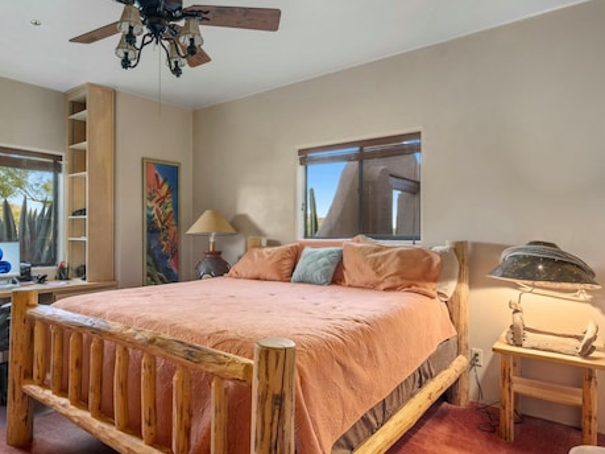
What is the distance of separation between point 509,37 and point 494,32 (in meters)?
0.10

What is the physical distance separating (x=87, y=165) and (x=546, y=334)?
3.77 meters

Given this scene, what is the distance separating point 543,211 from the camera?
270cm

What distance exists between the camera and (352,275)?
9.49ft

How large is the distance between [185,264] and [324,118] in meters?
2.25

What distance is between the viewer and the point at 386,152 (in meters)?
3.38

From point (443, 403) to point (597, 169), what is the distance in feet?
5.71

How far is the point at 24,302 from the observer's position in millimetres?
2069

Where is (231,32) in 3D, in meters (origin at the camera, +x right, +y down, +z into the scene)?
(-0.50, -1.35, 2.76)

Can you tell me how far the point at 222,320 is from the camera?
1737 millimetres

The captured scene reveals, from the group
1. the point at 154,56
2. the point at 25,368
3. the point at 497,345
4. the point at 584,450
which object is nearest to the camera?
the point at 584,450

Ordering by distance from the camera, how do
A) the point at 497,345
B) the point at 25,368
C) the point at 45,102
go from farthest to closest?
the point at 45,102, the point at 497,345, the point at 25,368

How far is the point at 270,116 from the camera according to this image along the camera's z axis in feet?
13.0

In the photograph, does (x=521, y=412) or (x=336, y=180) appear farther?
(x=336, y=180)

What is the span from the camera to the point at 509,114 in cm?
281

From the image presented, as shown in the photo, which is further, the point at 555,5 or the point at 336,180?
the point at 336,180

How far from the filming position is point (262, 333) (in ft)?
5.06

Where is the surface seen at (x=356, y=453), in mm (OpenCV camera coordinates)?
(195, 847, 1589)

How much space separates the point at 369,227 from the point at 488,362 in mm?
1264

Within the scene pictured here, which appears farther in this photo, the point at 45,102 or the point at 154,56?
the point at 45,102

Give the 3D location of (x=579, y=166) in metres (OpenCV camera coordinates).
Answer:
(1.62, -0.36, 2.61)

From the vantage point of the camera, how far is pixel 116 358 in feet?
5.41

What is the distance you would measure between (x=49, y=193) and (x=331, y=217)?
2.75m
